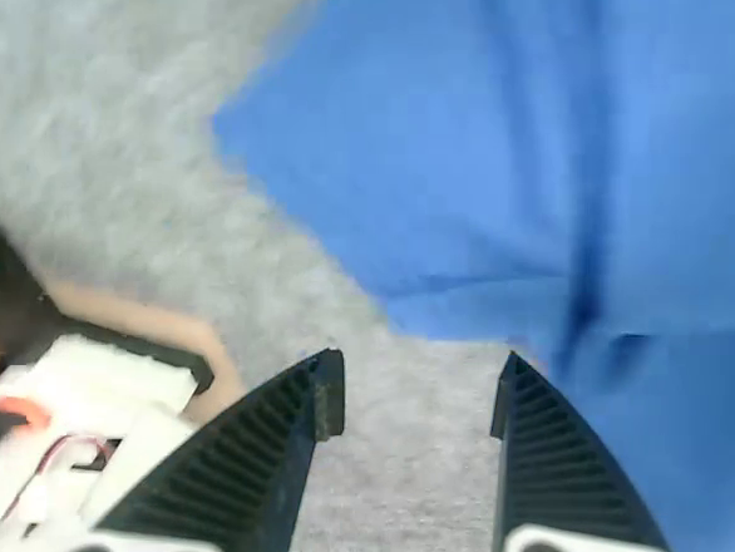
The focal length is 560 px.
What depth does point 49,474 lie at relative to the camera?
24.0 centimetres

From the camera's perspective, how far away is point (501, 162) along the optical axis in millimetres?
163

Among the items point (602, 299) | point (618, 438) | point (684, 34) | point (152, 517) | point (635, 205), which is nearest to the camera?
point (152, 517)

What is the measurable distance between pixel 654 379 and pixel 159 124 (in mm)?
184

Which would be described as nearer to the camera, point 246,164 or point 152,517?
point 152,517

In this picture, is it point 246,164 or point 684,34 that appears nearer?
point 684,34

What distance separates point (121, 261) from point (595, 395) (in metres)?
0.179

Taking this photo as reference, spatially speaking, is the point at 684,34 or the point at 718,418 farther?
the point at 718,418

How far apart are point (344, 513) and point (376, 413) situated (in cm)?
7.4

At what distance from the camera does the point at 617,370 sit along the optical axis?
0.198 metres

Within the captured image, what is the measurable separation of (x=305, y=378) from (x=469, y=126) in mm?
85

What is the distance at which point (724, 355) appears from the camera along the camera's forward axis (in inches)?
7.31

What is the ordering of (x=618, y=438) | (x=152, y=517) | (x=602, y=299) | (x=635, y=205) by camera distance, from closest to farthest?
(x=152, y=517)
(x=635, y=205)
(x=602, y=299)
(x=618, y=438)

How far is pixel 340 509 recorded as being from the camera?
273mm

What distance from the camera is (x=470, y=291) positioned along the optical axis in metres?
0.190

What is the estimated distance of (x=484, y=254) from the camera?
181 millimetres

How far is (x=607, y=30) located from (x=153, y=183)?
0.460 feet

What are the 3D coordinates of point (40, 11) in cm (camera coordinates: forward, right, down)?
(15.8, -9.1, -7.3)

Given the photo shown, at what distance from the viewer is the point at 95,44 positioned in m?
0.161

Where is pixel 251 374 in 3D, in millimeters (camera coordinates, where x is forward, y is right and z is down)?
(230, -47, 40)

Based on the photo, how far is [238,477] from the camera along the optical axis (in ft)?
0.297

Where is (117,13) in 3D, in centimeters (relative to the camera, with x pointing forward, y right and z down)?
(15.6, -6.8, -7.1)

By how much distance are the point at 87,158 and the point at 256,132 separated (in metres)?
0.058
